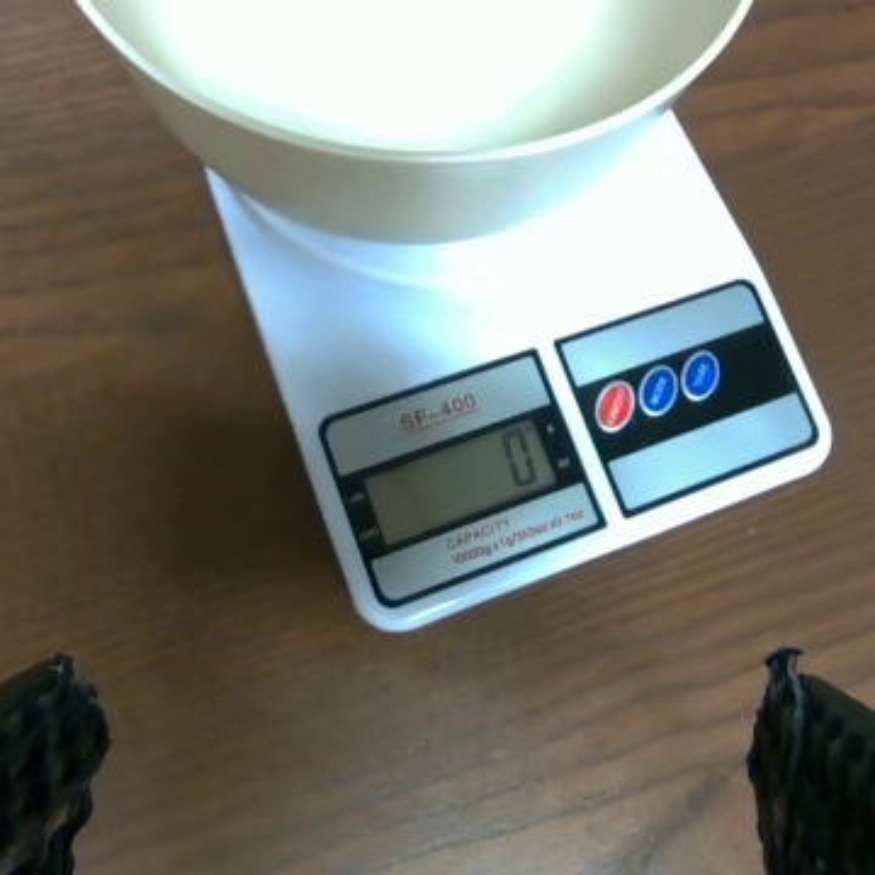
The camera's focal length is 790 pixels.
Along the gripper's pointing direction, how far is the fingertip plane from the scale at pixel (543, 380)?

Roughly 14.3 cm ahead of the tips.

Is the round blue button at pixel (701, 373) found on the right side of the jaws from the camera's view? Yes or no?

yes

left or right of the jaws: the scale at pixel (543, 380)

Hmm, right.

